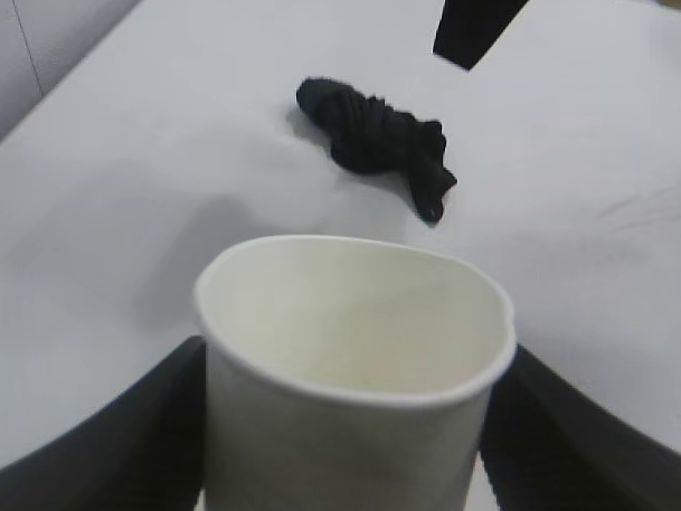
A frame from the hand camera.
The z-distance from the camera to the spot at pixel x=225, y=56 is 19.7 inches.
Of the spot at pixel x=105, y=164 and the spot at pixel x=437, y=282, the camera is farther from the spot at pixel x=105, y=164.
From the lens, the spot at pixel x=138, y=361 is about 11.7 inches away.
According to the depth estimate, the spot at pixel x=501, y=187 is 16.3 inches from the camera.
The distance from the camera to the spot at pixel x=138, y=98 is 17.5 inches.
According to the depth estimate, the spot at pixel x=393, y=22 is 22.8 inches from the camera.
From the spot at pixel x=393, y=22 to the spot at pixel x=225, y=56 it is 7.2 inches.
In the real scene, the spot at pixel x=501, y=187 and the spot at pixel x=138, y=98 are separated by 11.1 inches, point to point.
